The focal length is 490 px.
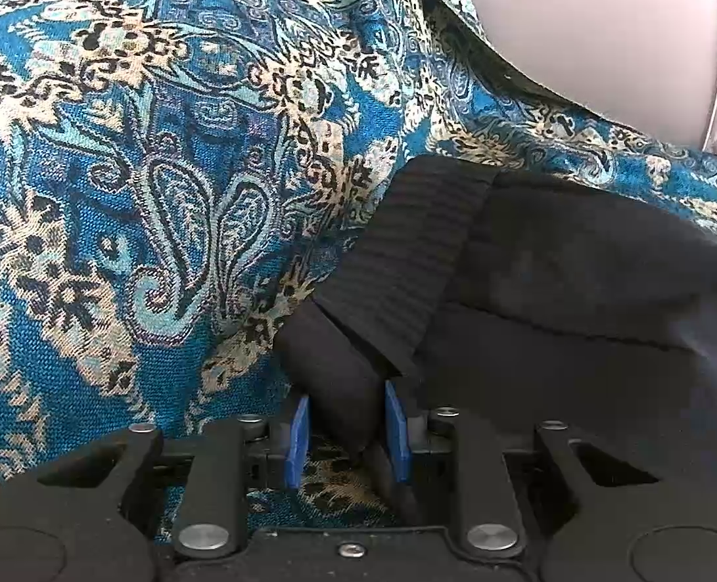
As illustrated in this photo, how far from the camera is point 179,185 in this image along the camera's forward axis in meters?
0.18

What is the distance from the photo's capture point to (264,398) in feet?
0.63

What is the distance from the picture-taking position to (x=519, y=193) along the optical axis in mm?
189

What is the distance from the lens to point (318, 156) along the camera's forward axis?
0.24m

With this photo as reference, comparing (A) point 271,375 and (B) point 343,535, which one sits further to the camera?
(A) point 271,375

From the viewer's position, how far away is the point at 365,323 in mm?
160

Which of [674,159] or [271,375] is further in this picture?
[674,159]

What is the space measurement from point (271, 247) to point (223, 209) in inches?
1.24

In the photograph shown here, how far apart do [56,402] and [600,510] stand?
14.1 cm

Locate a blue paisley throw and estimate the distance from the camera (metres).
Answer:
[92, 178], 0.149 metres

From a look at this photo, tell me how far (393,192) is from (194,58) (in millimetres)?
114

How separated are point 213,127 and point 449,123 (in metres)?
0.25

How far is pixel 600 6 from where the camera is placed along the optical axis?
1.264 ft

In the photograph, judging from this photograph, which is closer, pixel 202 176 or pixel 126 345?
pixel 126 345

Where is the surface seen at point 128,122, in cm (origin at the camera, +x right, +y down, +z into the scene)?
(-8.8, -6.4, 16.5)

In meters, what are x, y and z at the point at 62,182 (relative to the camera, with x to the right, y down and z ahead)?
(-0.100, -0.036, 0.140)

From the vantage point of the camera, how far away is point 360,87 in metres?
0.29

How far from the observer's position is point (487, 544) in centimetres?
5.9
